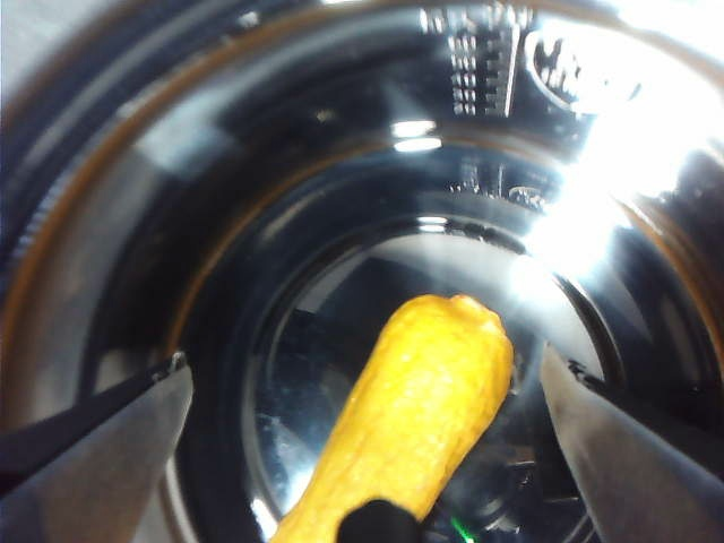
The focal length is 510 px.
To face the corn head-on, the hand should translate 1.2 cm right and 1.5 cm down.
